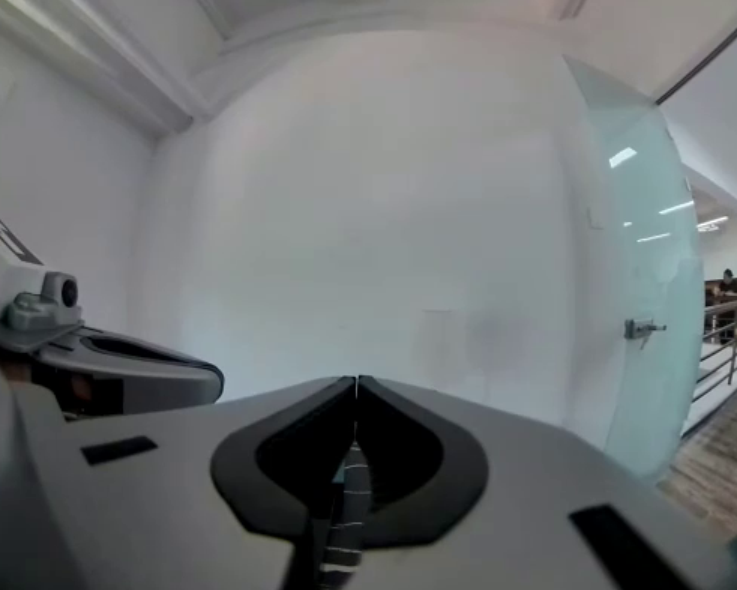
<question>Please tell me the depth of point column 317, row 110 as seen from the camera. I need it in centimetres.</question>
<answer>78.5 cm.</answer>
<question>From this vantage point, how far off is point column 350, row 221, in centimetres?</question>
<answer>78.3 cm.</answer>
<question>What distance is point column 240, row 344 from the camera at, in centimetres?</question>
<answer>84.3 cm.</answer>
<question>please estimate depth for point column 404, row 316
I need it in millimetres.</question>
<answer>769 mm.</answer>
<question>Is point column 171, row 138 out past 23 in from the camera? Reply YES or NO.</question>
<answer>YES.</answer>
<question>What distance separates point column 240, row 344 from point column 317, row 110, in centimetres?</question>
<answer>105.6 cm.</answer>
